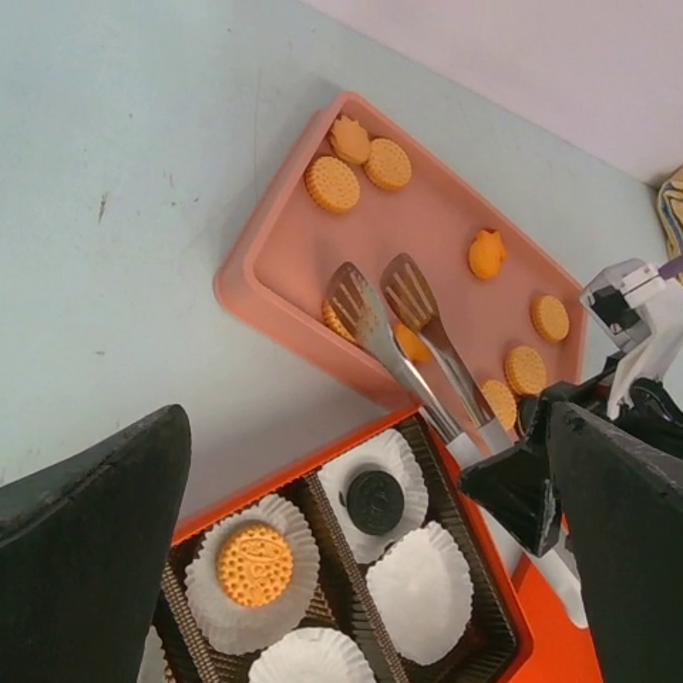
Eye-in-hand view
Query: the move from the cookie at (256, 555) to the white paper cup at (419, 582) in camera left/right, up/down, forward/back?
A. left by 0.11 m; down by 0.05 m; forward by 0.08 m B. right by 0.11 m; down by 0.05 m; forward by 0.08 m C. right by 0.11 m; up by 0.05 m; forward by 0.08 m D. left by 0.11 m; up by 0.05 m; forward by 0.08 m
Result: B
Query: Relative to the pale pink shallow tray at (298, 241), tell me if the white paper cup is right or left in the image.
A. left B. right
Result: B
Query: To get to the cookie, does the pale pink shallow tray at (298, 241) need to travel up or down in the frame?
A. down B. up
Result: A
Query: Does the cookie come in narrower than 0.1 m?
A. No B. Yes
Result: B
